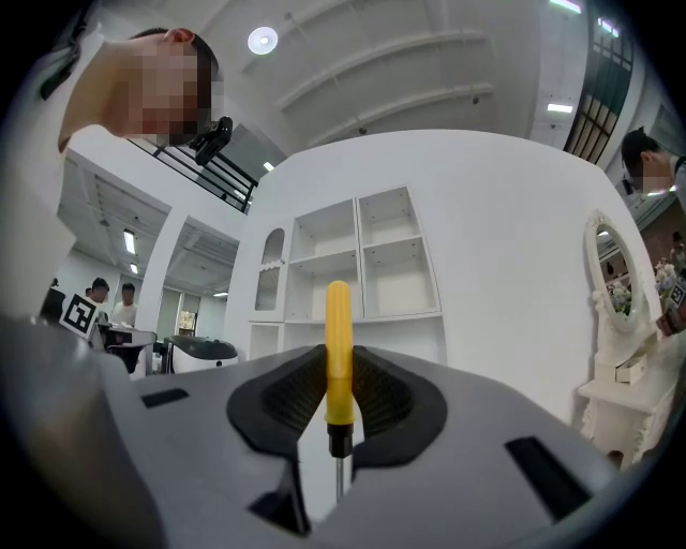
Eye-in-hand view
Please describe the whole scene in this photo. A gripper holds a yellow-handled screwdriver upright in a bright indoor space with a curved white wall and empty white shelves. People stand on both sides, with more people in the background on the left. On the right there is a white dressing table with an ornate oval mirror.
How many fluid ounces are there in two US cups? 16 US fluid ounces
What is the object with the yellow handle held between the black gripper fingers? It is a screwdriver.
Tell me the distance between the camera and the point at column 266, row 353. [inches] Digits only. 34.7
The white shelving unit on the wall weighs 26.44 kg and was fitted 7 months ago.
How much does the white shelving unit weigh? The white shelving unit weighs 26.44 kg.
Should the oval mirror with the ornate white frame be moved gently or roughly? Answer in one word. Gently
